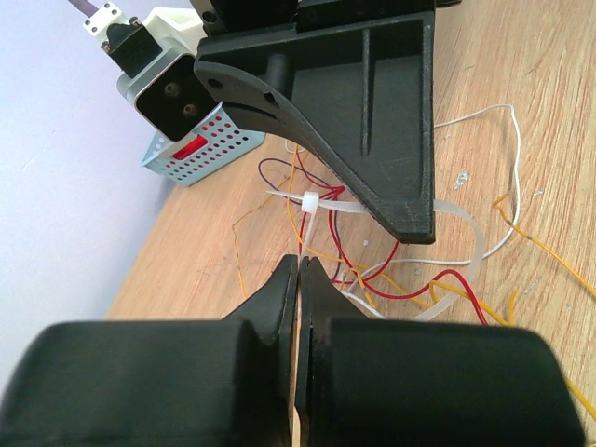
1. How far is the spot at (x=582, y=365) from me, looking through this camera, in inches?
The z-distance from the camera to the spot at (x=582, y=365) is 6.5 in.
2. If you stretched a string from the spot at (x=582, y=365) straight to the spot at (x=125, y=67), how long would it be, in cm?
Between the spot at (x=582, y=365) and the spot at (x=125, y=67), the distance is 25.5 cm.
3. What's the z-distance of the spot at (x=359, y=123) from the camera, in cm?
The range from the camera to the spot at (x=359, y=123) is 13.6 cm.
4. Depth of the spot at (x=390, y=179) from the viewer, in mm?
The spot at (x=390, y=179) lies at roughly 127 mm from the camera.
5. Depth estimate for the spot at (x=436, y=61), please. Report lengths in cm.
The spot at (x=436, y=61) is at a depth of 34.1 cm.
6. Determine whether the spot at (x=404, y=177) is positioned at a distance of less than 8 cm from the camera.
Nope.
